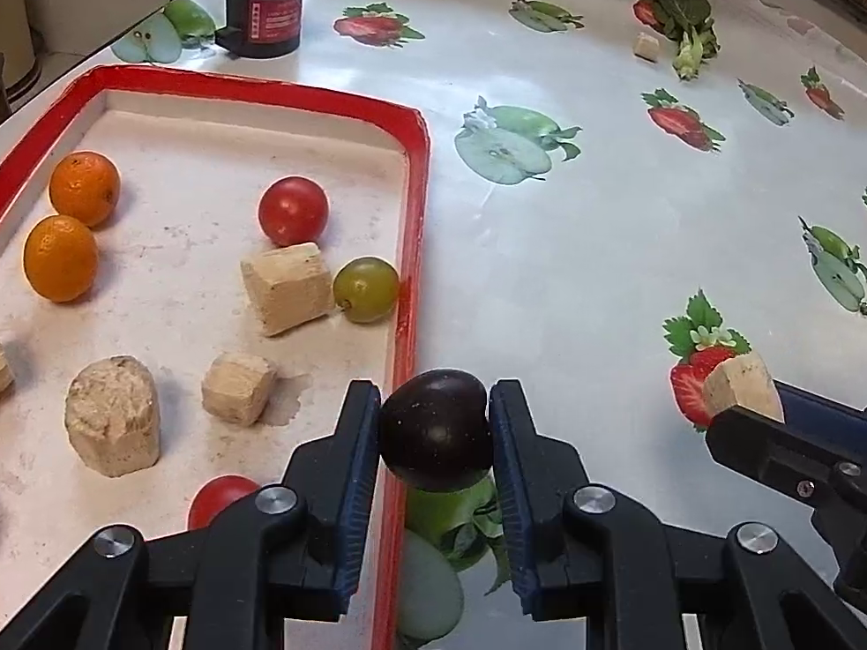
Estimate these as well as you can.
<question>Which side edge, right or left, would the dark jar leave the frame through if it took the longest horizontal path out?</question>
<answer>right</answer>
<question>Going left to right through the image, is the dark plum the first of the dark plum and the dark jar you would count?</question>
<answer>no</answer>
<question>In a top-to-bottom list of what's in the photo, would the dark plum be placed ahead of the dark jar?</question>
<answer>no</answer>
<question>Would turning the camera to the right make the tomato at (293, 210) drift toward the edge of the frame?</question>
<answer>yes</answer>
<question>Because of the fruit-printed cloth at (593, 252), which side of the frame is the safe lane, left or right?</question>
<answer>left</answer>
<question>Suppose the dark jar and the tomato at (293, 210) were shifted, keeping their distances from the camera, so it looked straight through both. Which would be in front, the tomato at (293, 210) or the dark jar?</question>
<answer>the tomato</answer>
